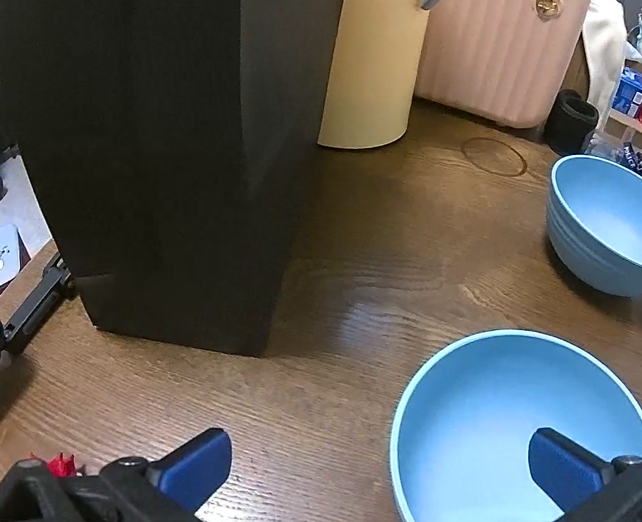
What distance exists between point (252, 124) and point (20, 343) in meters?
0.250

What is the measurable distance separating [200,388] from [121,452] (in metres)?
0.068

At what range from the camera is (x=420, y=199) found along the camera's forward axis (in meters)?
0.432

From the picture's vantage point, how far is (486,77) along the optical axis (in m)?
0.500

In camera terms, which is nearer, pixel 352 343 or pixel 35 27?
pixel 35 27

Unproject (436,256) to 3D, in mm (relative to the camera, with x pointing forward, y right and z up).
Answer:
(380, 95, 4)

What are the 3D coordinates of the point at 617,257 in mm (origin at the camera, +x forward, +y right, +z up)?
(296, 217, 8)

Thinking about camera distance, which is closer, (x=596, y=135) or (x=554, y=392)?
(x=554, y=392)

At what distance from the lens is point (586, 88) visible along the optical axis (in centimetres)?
66.8

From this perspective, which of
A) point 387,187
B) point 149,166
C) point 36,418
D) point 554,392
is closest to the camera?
point 149,166

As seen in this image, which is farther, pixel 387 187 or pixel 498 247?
pixel 387 187

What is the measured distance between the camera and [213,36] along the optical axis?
0.152 m

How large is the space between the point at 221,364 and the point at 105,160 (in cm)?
15.8

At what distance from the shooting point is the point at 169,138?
18.6cm

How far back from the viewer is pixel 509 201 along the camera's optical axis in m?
0.441

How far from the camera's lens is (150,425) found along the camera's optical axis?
26.7 centimetres

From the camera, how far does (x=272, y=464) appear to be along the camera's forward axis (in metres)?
0.255

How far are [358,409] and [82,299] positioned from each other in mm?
196

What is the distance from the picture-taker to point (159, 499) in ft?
0.258

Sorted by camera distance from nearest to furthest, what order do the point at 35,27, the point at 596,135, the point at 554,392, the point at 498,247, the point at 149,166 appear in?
1. the point at 35,27
2. the point at 149,166
3. the point at 554,392
4. the point at 498,247
5. the point at 596,135

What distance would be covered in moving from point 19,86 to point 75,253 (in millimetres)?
110

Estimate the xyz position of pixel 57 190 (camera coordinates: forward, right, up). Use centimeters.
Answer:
(21.3, -13.7, 3.9)

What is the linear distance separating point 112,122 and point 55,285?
195mm
